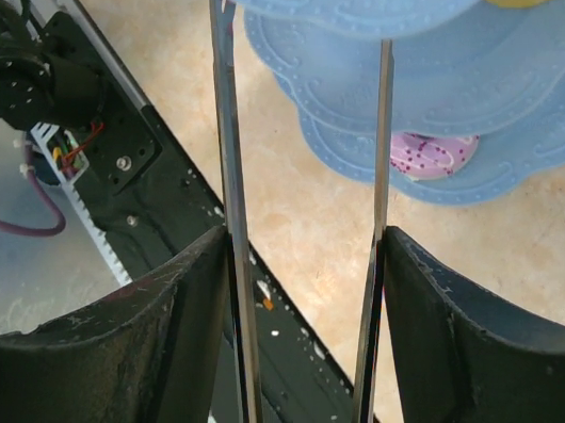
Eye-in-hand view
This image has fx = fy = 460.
- From the camera's perspective, if the gripper moves sideways to knock the pink donut aside, is the gripper side closest to the pink donut its right or left? Return JSON.
- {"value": "right"}
- Should someone who says the pink donut appears right of the gripper in the wrist camera view be corrected? Return JSON.
- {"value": "no"}
